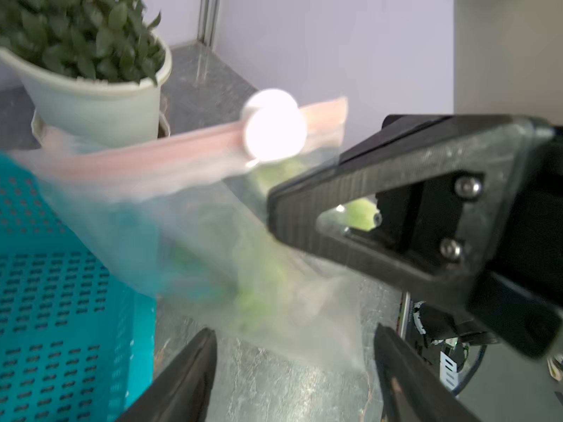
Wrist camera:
point x=26, y=69 camera depth - 230 mm
distance the teal basket at x=41, y=293 to point x=23, y=230 - 67 mm
farthest of the teal basket at x=41, y=293 and point x=191, y=358 - the teal basket at x=41, y=293
